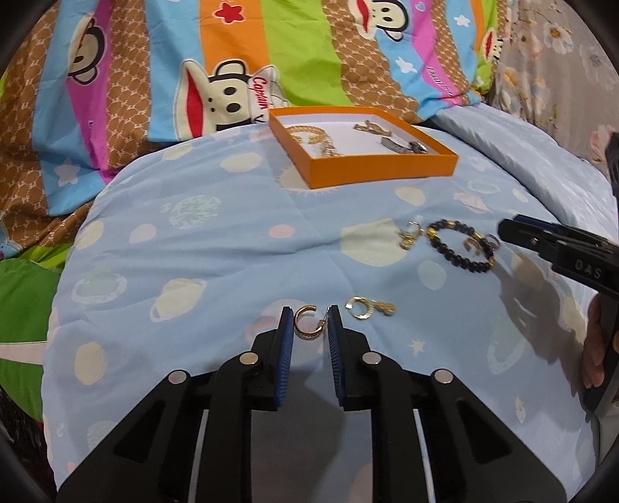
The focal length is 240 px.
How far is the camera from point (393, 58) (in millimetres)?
421

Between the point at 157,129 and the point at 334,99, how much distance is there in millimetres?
343

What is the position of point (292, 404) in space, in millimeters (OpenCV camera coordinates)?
(-9, 78, 103)

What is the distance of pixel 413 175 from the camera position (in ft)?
0.803

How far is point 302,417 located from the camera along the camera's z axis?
9.8cm

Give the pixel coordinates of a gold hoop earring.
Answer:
[305, 325]

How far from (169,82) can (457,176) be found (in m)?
0.508

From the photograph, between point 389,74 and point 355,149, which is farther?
point 389,74

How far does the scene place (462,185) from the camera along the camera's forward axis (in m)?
0.250

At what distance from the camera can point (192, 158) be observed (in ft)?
0.849

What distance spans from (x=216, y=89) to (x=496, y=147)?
0.524 metres

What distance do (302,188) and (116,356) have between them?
0.209 metres

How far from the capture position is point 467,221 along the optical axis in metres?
0.201

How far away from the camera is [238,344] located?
0.123 meters

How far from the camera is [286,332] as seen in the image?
99 mm

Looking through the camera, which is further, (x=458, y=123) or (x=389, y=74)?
(x=389, y=74)

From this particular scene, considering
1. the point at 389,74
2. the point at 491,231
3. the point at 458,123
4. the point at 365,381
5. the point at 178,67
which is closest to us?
the point at 365,381

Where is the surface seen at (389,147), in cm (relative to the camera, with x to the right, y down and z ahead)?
(11.5, -14.9, 30.4)
